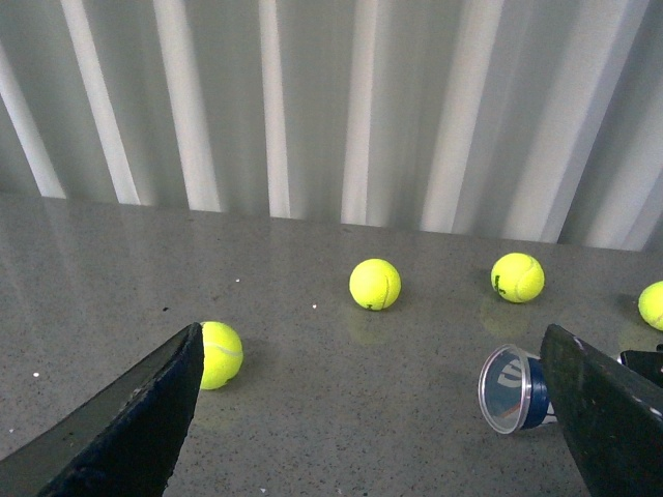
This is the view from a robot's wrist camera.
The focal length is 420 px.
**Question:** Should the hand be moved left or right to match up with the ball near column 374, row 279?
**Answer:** From what I can see, right.

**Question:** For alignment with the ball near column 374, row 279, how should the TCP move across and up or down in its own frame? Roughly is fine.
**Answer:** Shift 0.05 metres right and 0.22 metres down.

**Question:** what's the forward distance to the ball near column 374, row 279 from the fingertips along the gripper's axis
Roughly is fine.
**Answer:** Around 0.36 metres to go.

